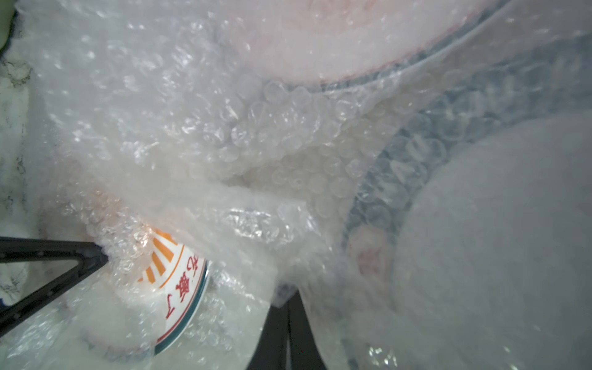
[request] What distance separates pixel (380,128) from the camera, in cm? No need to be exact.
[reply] The depth is 9 centimetres.
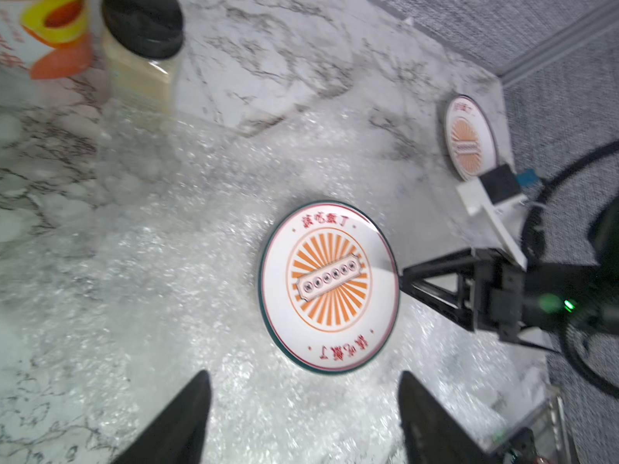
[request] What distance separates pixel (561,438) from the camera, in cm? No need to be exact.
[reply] The depth is 55 centimetres.
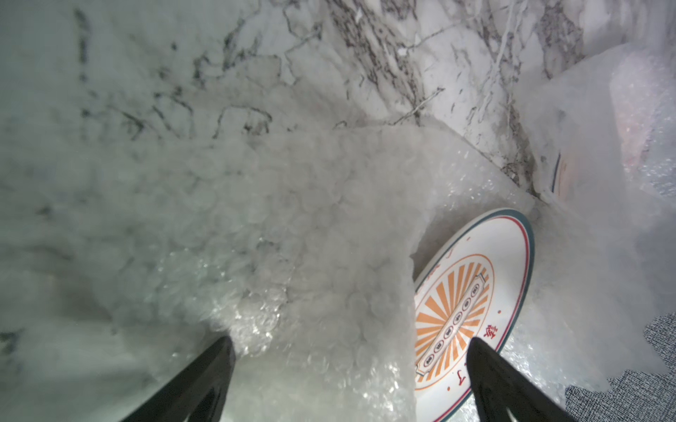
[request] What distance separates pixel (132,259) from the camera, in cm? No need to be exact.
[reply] The depth is 7 centimetres.
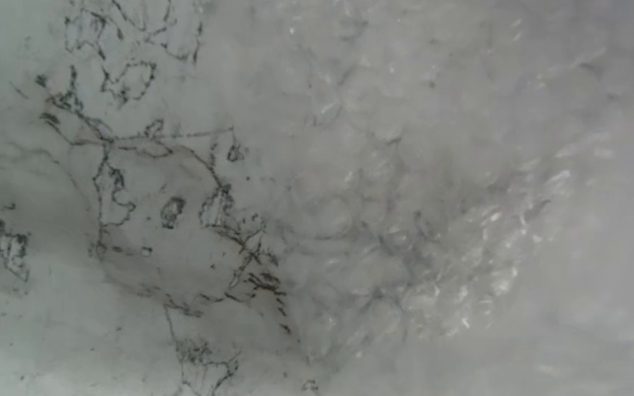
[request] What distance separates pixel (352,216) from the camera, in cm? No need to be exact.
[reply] The depth is 14 centimetres.
